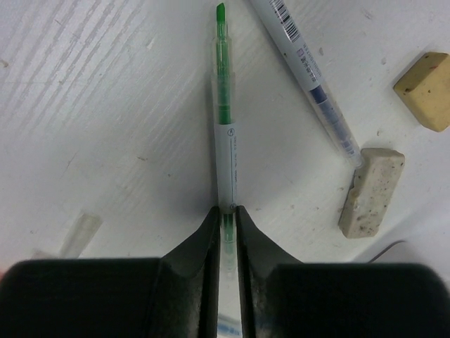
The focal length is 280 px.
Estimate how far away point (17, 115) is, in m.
0.111
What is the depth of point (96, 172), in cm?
12.8
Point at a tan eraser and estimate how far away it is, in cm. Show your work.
Location: (425, 91)
Opposite edges: (421, 56), (421, 124)
Apparent size = 124 - 56 = 68 px
Physical size ≈ 3.3 cm
Distance from the camera = focal length × physical size / apparent size = 280 × 3.3 / 68 = 13.6 cm
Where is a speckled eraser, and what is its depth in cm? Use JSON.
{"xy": [373, 190], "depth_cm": 14.8}
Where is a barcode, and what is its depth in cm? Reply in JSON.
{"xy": [285, 20], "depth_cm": 10.5}
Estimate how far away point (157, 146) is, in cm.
12.7
